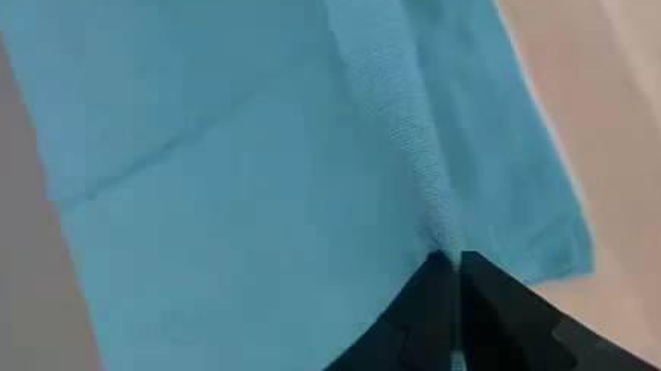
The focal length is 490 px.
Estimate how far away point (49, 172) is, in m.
0.23
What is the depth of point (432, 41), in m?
0.23
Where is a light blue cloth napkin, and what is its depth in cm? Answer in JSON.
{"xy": [290, 134], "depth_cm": 22.5}
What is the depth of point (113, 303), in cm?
23.0
